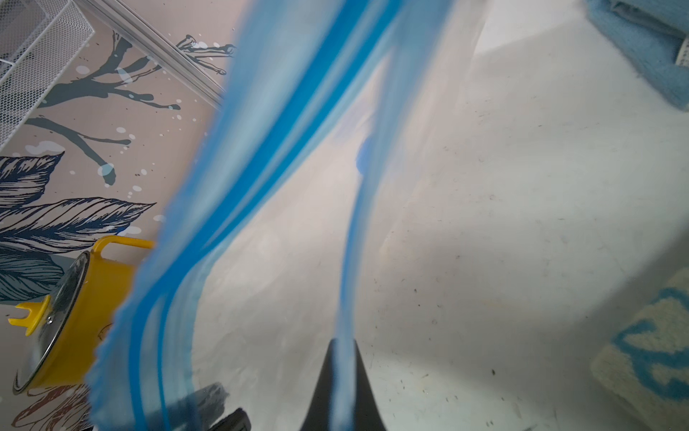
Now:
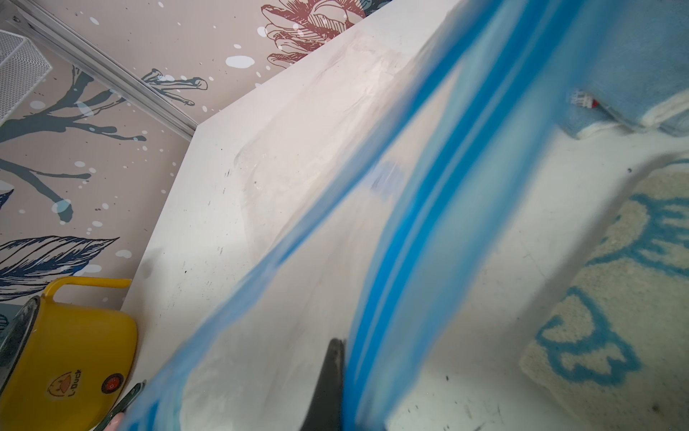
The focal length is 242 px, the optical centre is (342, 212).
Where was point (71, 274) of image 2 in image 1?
[115, 233]
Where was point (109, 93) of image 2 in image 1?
[146, 60]
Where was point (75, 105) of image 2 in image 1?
[116, 71]
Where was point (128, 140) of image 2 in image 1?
[164, 108]
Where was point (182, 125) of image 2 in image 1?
[213, 95]
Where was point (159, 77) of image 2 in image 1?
[193, 43]
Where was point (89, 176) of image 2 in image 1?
[130, 142]
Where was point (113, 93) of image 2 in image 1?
[150, 60]
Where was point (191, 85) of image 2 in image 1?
[223, 53]
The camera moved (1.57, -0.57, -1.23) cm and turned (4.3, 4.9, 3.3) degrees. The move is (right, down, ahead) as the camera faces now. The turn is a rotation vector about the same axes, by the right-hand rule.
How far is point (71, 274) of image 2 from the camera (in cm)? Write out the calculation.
Match in image 1: (115, 233)
Lens distortion: small
Corrected for the turn = (115, 233) rotated by (-4.3, -4.9, -3.3) degrees = (72, 269)
Disparity in y = 269 - 274 = -5 px, too small to triangulate
Depth ~ 47.1 cm
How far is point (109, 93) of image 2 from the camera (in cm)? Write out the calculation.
Match in image 1: (146, 60)
Lens distortion: small, but non-square pixels can throw off triangulation
Depth ~ 56.1 cm
